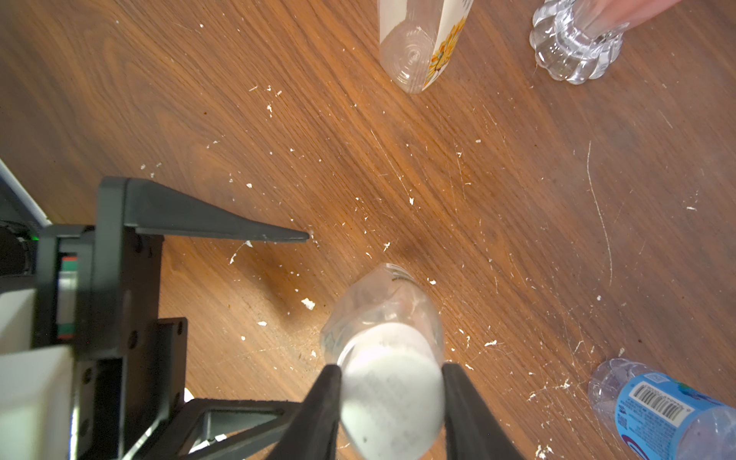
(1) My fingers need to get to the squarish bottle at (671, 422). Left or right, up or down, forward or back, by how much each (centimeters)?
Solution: right 21.9, down 12.0 and forward 5.3
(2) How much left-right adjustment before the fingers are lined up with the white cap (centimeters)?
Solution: right 0.3
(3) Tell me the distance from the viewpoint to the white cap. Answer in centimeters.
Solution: 8.6
